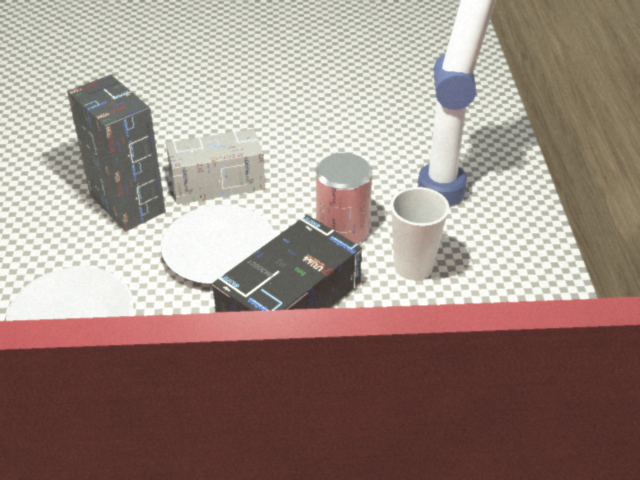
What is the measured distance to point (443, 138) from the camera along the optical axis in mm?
1203

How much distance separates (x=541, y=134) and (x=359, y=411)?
2418 millimetres

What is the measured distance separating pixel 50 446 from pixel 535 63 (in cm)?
282.8

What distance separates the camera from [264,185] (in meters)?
1.29

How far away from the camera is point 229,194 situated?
1.28 metres

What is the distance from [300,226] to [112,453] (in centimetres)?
63.6

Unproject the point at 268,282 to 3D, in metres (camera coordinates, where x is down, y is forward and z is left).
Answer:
(0.051, 1.069, 0.061)

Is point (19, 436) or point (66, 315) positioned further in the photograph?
point (66, 315)

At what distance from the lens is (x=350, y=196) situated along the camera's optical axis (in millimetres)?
1142

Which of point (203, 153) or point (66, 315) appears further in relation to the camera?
point (203, 153)

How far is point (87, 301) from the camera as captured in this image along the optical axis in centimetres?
112.8

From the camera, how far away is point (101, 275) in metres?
1.14

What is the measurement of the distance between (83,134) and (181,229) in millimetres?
179

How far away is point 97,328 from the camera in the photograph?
0.47 m

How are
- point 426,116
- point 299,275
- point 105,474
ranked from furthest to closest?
point 426,116, point 299,275, point 105,474

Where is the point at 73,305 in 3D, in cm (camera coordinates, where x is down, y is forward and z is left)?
(8.2, 112.2, 30.8)

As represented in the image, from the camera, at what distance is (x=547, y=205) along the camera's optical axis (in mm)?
1272

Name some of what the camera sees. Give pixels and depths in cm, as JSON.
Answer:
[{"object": "can", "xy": [344, 194], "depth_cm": 113.8}, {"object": "box", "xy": [292, 272], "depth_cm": 108.2}]
